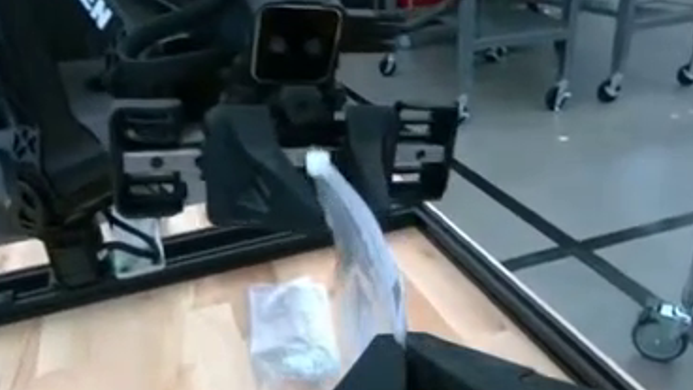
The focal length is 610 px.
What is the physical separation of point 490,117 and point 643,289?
1.570 meters

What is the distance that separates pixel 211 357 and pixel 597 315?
1.401m

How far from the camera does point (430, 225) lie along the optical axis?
67.6 centimetres

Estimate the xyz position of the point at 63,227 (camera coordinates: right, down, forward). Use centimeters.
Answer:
(-26.9, 3.1, 57.4)

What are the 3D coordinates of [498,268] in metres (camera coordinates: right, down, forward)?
(0.144, 0.070, 0.577)

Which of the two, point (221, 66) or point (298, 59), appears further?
point (221, 66)

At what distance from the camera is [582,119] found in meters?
3.059

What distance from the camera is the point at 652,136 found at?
2.796 metres

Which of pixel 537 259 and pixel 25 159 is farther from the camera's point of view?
pixel 537 259

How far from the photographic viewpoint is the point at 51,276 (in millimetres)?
619

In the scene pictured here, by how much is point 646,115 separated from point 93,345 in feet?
10.082

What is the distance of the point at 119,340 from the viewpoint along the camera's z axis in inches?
21.55

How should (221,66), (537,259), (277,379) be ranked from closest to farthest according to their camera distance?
(221,66)
(277,379)
(537,259)

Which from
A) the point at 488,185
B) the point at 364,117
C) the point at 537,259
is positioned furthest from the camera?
the point at 488,185

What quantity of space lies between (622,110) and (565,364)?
117.20 inches

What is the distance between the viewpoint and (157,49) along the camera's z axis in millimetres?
397

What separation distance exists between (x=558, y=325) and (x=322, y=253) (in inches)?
10.47

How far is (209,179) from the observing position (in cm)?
29.3

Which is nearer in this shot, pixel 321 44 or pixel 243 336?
pixel 321 44

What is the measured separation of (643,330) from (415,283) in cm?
109.8

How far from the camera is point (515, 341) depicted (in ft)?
1.660

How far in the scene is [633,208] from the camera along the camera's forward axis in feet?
7.221

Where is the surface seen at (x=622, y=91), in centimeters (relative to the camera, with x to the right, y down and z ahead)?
(150.3, -55.8, 339.6)
